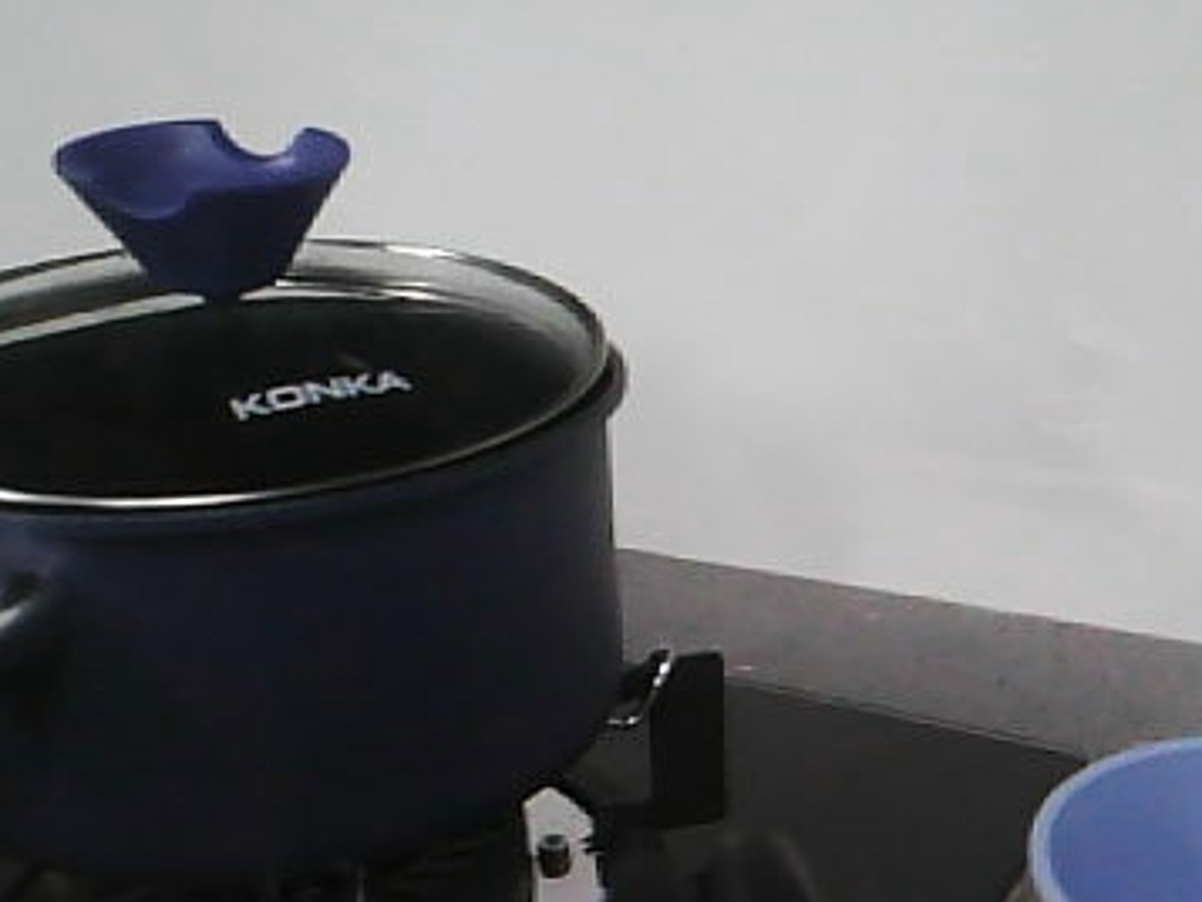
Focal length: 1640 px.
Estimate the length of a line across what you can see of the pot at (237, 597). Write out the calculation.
Real size ≈ 14.6 cm
Opposite edges: (27, 856), (299, 200)
Size in the image = √((299 − 27)² + (856 − 200)²) = 710 px
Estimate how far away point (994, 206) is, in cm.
54.0
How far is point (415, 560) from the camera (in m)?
0.316
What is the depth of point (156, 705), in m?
0.312
